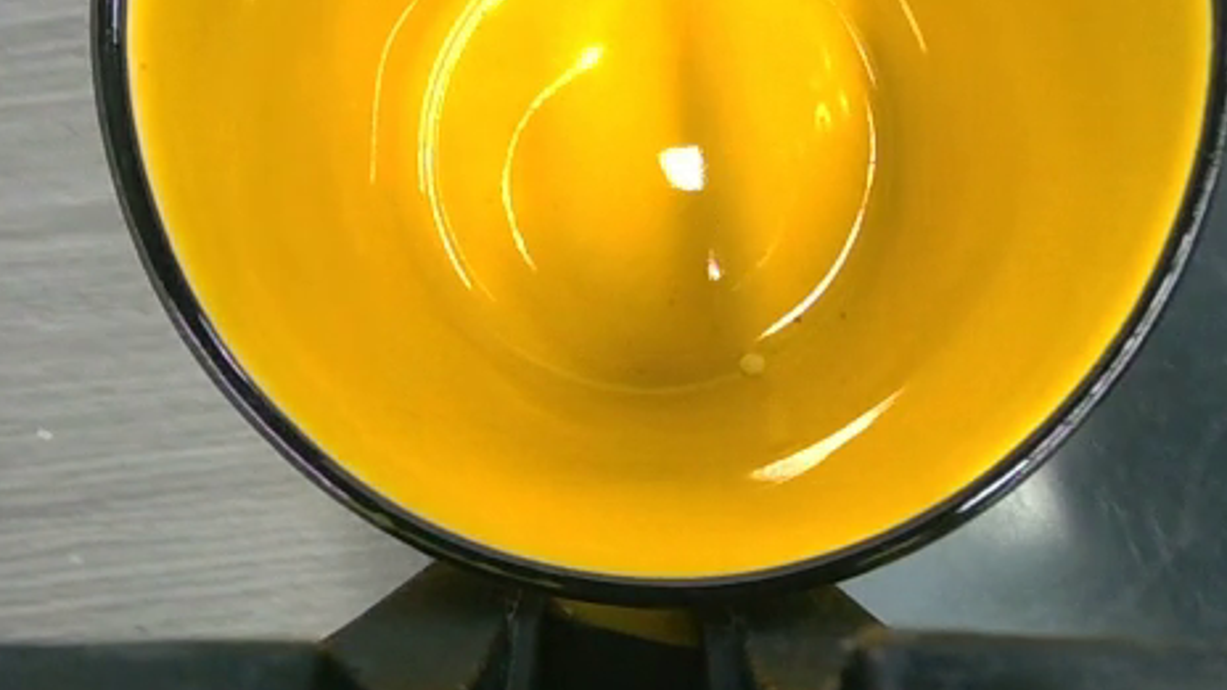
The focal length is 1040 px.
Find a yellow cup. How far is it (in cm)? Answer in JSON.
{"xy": [667, 136], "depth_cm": 13.4}
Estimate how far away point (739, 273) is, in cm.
13.5
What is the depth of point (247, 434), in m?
0.244
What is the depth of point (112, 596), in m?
0.241
